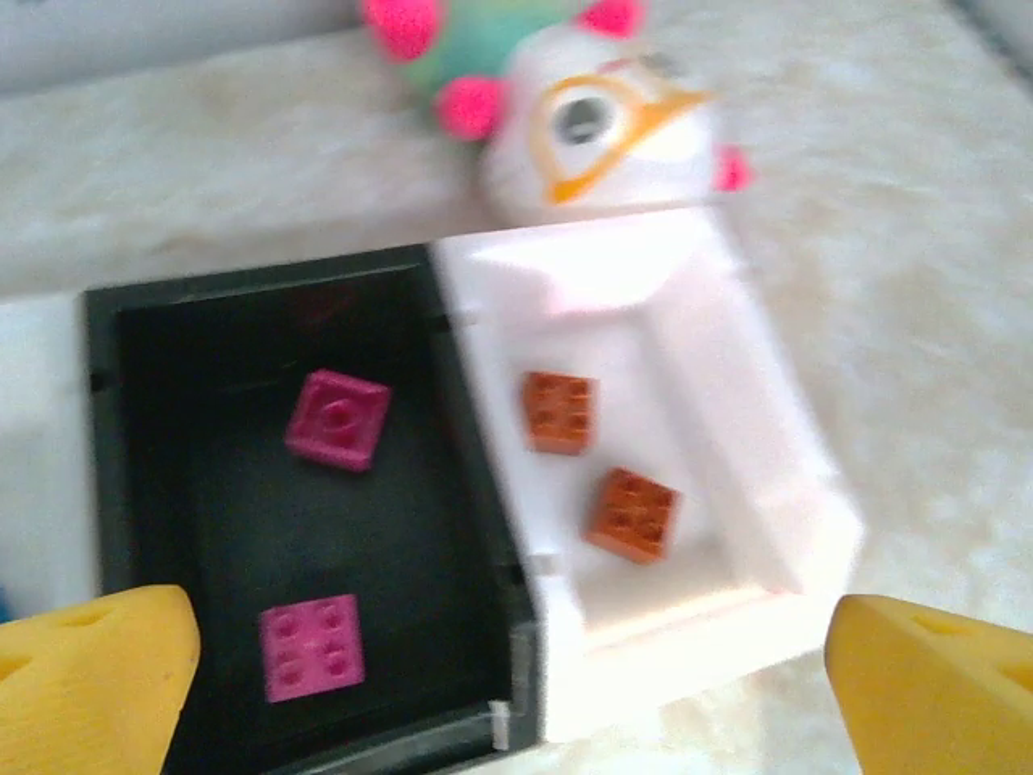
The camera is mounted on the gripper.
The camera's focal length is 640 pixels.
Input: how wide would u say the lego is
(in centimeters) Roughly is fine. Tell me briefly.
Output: Approximately 4 centimetres.
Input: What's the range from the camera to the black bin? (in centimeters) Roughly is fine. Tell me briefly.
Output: 26 centimetres, roughly.
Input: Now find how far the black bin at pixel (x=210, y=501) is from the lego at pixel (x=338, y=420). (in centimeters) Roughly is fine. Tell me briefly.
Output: Roughly 6 centimetres.
